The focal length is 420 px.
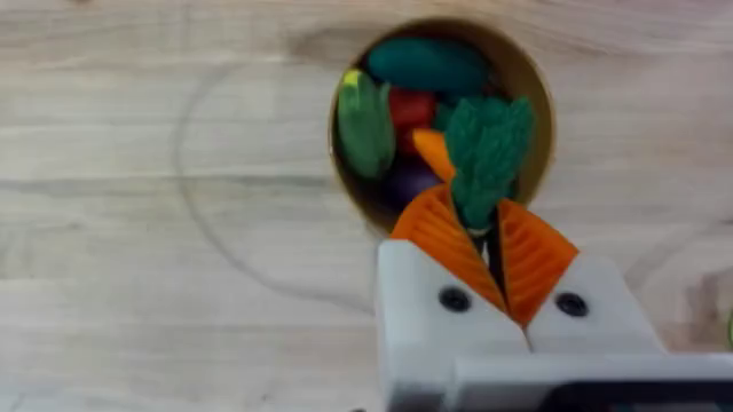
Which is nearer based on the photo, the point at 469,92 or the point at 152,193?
the point at 469,92

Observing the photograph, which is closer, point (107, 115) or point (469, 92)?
point (469, 92)

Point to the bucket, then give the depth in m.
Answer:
(529, 85), 0.289 m

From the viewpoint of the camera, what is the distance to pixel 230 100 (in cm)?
38.4

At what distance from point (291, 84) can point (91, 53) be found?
0.621 feet

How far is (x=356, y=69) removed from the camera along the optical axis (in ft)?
0.921

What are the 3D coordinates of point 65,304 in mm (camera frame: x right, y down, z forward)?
(-289, 92, 406)

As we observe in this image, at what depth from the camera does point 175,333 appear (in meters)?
0.392

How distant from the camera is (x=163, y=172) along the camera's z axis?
392mm

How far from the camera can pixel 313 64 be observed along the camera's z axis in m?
0.379

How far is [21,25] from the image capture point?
38.7 cm

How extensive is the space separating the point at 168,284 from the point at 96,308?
78 millimetres

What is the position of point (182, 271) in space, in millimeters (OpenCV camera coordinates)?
(-171, 58, 394)

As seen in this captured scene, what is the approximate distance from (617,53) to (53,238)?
0.542 m

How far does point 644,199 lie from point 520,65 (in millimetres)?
182

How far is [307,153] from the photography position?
1.254 feet

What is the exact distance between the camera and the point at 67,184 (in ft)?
1.303

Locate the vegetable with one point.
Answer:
(485, 145)

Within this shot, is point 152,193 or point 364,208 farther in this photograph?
point 152,193
